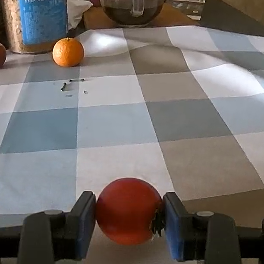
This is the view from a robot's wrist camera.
The estimated width of the orange at pixel (x=67, y=52) is 4 cm.
Out of the red tomato at pixel (x=129, y=211) and the orange at pixel (x=67, y=52), the one further from the camera is the orange.
